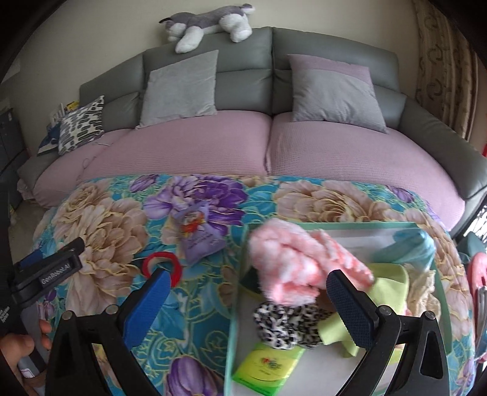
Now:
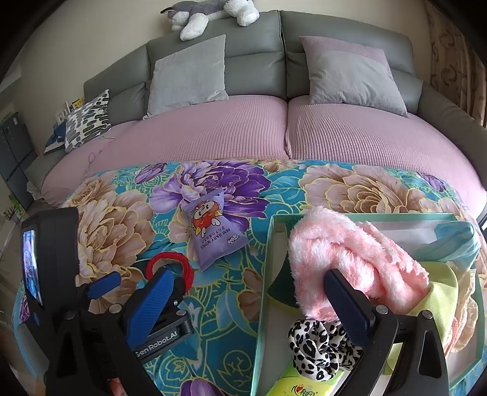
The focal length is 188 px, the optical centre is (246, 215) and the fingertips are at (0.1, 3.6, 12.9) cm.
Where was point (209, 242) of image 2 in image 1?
[195, 244]
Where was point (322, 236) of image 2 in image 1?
[272, 239]
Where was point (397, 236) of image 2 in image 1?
[356, 242]
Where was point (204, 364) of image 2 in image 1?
[190, 343]
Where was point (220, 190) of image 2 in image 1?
[206, 202]
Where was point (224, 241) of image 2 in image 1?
[207, 243]
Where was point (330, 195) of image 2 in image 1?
[298, 207]
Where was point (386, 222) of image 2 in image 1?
[346, 230]
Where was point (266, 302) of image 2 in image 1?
[239, 292]
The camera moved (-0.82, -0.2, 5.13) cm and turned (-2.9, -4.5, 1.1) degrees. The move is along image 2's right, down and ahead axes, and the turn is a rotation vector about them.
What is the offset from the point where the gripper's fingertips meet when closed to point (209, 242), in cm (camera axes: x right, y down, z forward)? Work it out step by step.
Match in image 1: (195, 244)
Lens distortion: small
Corrected for the turn = (195, 244) rotated by (2.9, 4.5, -1.1) degrees = (211, 235)
Disparity in y = 235 − 242 = -7 px, too small to triangulate
Estimated depth ≈ 20.7 cm
Right of the camera ≈ -4.2 cm
Down from the camera ≈ 3.1 cm
From the fingertips = (right, down, depth) − fingertips = (-4.2, 3.1, 20.7) − (0.1, 3.6, 12.9) = (-4.3, -0.5, 7.8) cm
Would the fingertips close on that exact spot? no
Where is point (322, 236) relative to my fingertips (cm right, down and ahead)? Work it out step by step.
Match in image 1: (272, 239)
Lens distortion: too large to triangulate
Estimated depth ≈ 11.3 cm
Right of the camera ≈ 4.8 cm
Down from the camera ≈ 1.4 cm
From the fingertips = (right, down, depth) − fingertips = (4.8, 1.4, 11.3) − (0.1, 3.6, 12.9) = (4.7, -2.2, -1.6) cm
Would the fingertips close on that exact spot? no
